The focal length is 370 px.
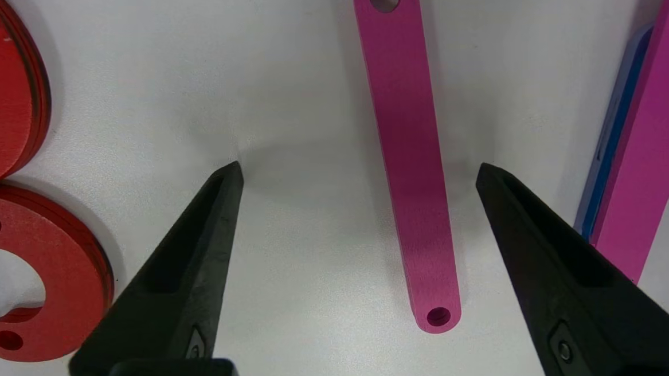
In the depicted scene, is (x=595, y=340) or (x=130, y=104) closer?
(x=595, y=340)

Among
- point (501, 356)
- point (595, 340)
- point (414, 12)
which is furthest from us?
point (501, 356)

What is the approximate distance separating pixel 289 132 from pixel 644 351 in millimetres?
100

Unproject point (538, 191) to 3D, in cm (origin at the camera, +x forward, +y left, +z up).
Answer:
(13.0, -7.2, -0.1)

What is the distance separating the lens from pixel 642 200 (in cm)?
12.0

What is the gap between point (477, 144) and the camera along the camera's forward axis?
0.12m

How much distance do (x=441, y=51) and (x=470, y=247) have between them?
0.07 m

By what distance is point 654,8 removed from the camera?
11.0 cm

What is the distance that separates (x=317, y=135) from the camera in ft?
0.40

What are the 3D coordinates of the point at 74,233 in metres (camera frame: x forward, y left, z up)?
(0.125, 0.089, -0.016)

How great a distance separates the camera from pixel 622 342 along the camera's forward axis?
0.207 feet

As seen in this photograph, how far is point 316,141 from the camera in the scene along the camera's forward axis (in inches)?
4.81

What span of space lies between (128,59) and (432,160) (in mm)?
99

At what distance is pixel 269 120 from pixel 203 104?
0.070ft

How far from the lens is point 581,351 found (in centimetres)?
7.0

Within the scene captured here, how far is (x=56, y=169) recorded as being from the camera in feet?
0.41

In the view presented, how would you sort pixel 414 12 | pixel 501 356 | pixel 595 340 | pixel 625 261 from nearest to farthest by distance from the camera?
pixel 595 340 < pixel 414 12 < pixel 625 261 < pixel 501 356

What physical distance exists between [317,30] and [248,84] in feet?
0.09

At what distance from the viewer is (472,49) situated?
4.45 inches

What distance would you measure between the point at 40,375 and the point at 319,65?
0.567 feet

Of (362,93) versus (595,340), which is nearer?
(595,340)

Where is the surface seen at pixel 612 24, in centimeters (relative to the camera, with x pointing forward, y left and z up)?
(11.1, -8.4, 4.9)

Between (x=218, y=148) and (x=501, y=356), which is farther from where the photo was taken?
(x=501, y=356)
